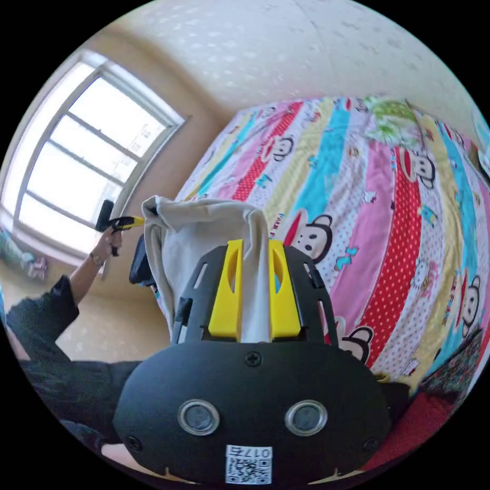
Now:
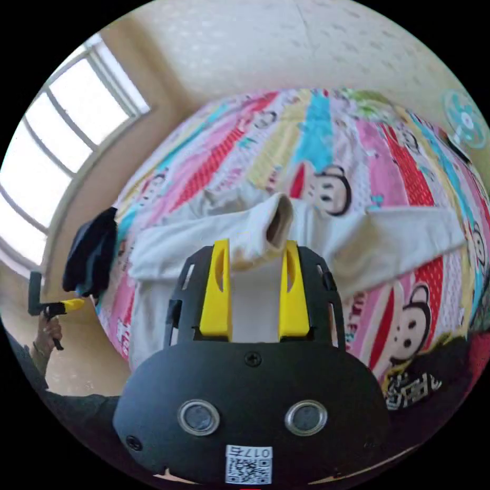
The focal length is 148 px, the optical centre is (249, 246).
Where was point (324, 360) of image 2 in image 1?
on the gripper
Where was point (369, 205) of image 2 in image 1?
[341, 256]
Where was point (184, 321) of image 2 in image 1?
on the gripper
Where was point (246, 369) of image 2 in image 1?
on the gripper
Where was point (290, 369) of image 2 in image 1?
on the gripper
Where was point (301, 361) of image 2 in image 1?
on the gripper
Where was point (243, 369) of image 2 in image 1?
on the gripper
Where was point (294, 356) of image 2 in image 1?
on the gripper
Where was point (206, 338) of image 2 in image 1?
on the gripper
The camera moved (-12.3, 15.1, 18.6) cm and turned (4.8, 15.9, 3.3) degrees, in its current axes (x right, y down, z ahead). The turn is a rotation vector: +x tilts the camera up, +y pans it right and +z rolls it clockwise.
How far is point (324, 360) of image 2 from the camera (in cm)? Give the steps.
In image 1: it moves with the camera, so can't triangulate
Depth ≈ 4.2 cm
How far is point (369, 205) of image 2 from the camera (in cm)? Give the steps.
In image 1: (341, 256)
Lens distortion: too large to triangulate
Depth ≈ 27.1 cm
